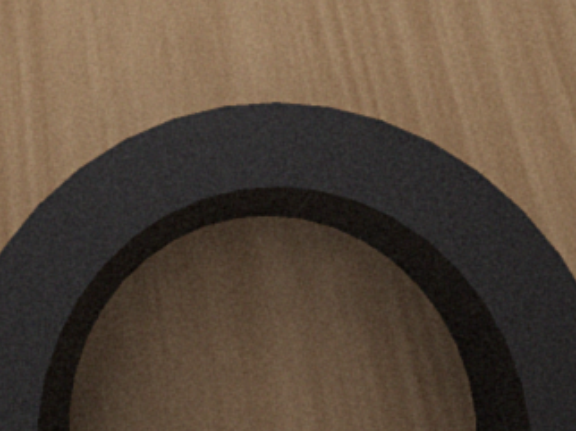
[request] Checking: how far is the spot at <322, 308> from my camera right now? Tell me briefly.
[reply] Close to 13.9 cm.
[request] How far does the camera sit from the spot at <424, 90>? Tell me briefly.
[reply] It's 15.1 cm away.
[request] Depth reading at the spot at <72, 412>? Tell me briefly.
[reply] It's roughly 13.0 cm from the lens.
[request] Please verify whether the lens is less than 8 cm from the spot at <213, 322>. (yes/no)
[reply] No.
